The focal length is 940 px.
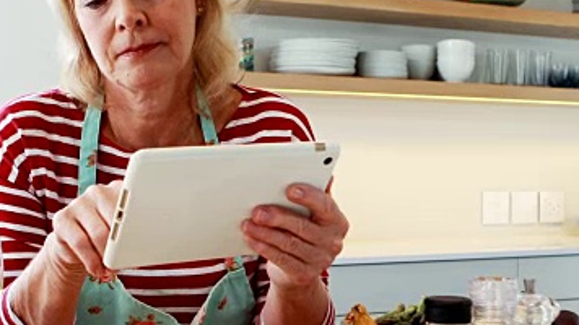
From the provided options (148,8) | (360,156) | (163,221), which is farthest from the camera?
(360,156)

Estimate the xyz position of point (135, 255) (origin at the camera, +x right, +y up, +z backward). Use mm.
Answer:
(-171, -104, -1032)

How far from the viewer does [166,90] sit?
1547 millimetres

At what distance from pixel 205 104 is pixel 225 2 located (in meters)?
0.19

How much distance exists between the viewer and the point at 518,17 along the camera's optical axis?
3.61 m

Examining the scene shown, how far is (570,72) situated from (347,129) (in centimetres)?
96

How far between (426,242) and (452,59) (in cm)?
68

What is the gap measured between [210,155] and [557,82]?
3.10 metres

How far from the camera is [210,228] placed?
106 centimetres

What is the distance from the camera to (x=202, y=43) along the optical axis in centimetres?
165

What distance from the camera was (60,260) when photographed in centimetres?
115

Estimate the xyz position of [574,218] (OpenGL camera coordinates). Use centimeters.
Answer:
(121, -24, -409)

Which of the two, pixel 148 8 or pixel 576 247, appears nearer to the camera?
pixel 148 8

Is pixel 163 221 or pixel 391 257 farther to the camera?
pixel 391 257

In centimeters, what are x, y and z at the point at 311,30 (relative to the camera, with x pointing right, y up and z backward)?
(8, 49, -350)

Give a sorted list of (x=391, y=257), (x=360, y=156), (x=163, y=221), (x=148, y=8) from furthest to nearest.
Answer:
(x=360, y=156) → (x=391, y=257) → (x=148, y=8) → (x=163, y=221)

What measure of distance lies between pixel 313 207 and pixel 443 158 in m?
2.76

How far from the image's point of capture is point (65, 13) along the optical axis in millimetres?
1582

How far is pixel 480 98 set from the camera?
11.7 ft

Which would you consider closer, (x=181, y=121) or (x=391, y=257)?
(x=181, y=121)

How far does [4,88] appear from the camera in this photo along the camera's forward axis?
2974mm

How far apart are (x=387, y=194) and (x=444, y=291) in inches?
26.9

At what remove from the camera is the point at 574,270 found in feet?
10.9
